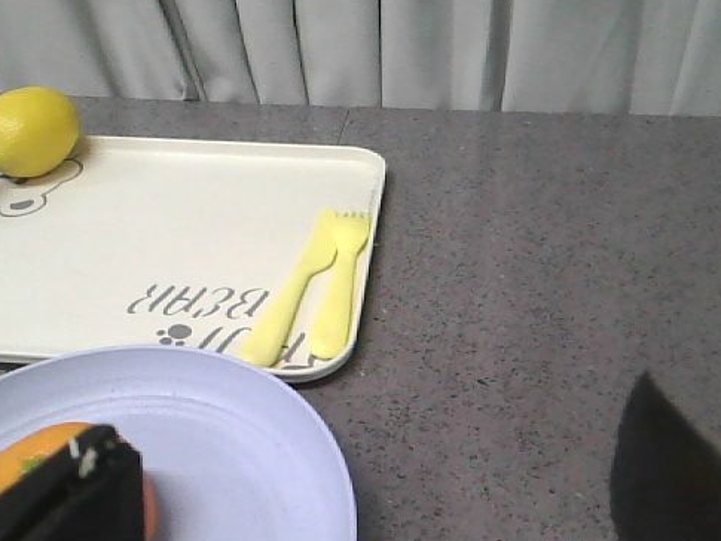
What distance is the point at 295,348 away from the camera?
1.384 ft

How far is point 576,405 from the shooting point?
387 millimetres

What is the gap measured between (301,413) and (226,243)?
0.197m

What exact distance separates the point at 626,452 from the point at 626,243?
425mm

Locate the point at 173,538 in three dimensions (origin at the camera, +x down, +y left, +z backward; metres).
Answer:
(0.119, 0.083, -0.327)

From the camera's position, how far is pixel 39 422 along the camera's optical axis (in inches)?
14.60

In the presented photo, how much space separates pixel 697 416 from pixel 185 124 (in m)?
0.493

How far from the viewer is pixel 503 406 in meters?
0.387

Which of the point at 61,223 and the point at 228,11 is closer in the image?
the point at 61,223

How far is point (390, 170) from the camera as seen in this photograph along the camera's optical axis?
0.596 meters

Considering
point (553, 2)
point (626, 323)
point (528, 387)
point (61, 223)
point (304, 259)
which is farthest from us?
point (553, 2)

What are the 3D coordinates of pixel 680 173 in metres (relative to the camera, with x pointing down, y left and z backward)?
(-0.077, -0.252, -0.584)

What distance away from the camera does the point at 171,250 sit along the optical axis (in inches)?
19.87

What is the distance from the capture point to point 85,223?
1.745ft

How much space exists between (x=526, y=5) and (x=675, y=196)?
0.203m

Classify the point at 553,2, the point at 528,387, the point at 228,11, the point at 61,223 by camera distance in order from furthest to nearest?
1. the point at 228,11
2. the point at 553,2
3. the point at 61,223
4. the point at 528,387

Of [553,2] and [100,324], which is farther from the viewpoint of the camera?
[553,2]

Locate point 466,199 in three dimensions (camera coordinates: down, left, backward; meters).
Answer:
(-0.054, -0.080, -0.556)

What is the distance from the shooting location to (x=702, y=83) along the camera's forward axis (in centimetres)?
64.9

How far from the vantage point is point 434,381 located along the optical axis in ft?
1.323

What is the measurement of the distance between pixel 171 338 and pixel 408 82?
361 millimetres

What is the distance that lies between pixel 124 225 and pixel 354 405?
0.793 feet

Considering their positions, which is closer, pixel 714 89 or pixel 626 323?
pixel 626 323
